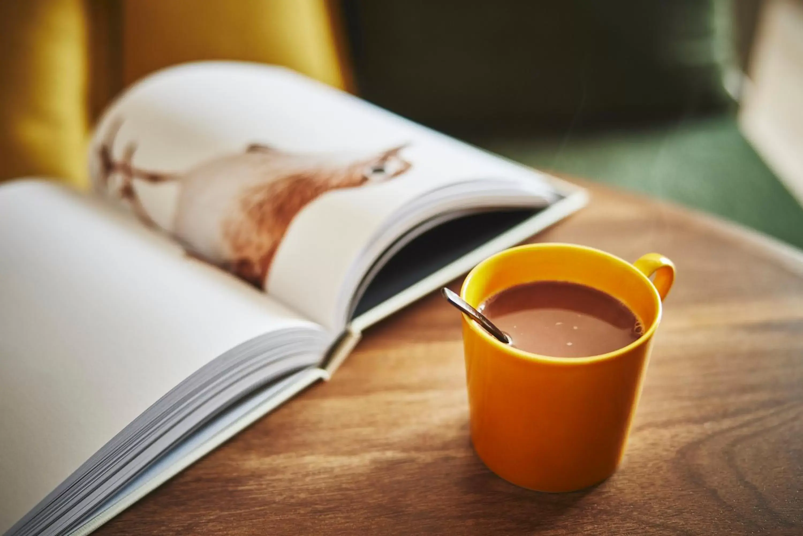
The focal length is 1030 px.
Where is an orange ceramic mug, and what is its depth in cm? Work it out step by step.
Location: (552, 391)
Edge pixels: (528, 487), (591, 248)
Span in pixels = √((591 - 528)² + (487 - 248)²) = 247 px
Physical span ≈ 10.2 cm
Distance from the camera = focal length · physical span / span in pixels = 1030 · 10.2 / 247 = 42.5 cm
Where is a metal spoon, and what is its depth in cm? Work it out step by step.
Location: (475, 316)
Edge pixels: (441, 289), (512, 343)
Span in pixels = √((512 - 441)² + (343 - 289)²) = 89 px
Physical span ≈ 3.6 cm
Distance from the camera = focal length · physical span / span in pixels = 1030 · 3.6 / 89 = 41.7 cm
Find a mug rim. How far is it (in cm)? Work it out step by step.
Location: (555, 358)
Edge pixels: (460, 297), (661, 314)
Span in pixels = √((661 - 460)² + (314 - 297)²) = 202 px
Physical span ≈ 7.9 cm
Distance from the camera = focal length · physical span / span in pixels = 1030 · 7.9 / 202 = 40.3 cm
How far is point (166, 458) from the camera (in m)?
0.455
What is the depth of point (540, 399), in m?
0.405
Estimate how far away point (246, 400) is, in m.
0.484
